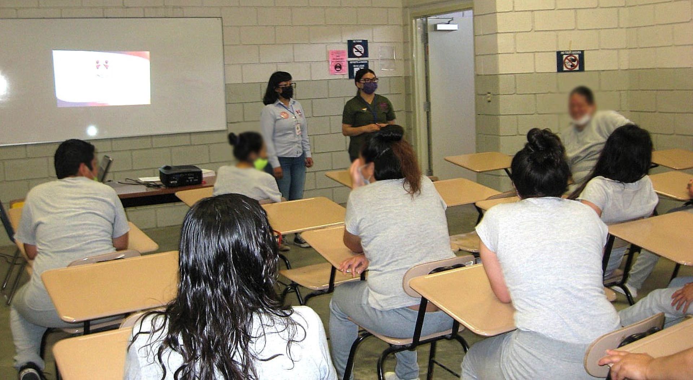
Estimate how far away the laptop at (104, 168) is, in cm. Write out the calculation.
Endpoints: (108, 155), (98, 181)
True size ≈ 20.0 cm
Apparent size = √((108 - 98)² + (181 - 155)²) = 28 px
Focal length ≈ 660 px
Depth = focal length × true size / apparent size = 660 × 20.0 / 28 = 471.4 cm
